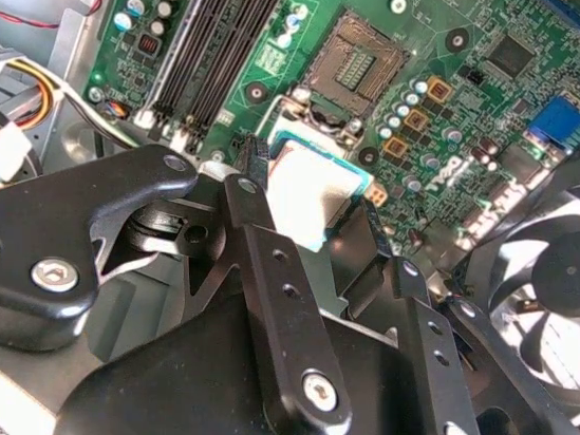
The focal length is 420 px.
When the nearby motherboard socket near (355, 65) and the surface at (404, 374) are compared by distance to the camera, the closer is the surface at (404, 374).
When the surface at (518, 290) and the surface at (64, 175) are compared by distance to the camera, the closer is the surface at (64, 175).
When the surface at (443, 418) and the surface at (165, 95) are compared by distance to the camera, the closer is the surface at (443, 418).
